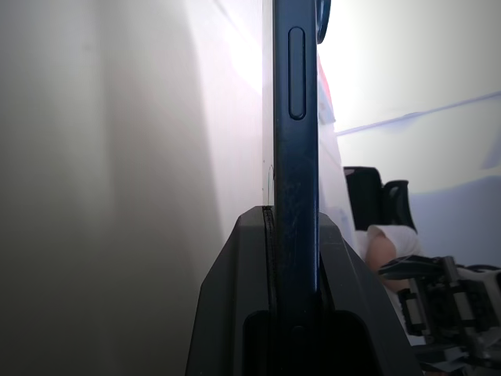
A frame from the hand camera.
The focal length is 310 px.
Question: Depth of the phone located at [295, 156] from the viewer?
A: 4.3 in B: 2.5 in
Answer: B: 2.5 in

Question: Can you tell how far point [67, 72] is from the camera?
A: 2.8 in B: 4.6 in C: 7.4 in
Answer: B: 4.6 in

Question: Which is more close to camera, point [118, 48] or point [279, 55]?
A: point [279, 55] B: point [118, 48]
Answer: A: point [279, 55]

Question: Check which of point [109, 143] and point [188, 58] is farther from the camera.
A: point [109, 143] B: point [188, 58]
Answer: B: point [188, 58]

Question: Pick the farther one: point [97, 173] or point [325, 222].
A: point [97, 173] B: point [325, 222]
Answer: A: point [97, 173]

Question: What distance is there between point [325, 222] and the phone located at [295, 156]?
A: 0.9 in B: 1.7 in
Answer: A: 0.9 in

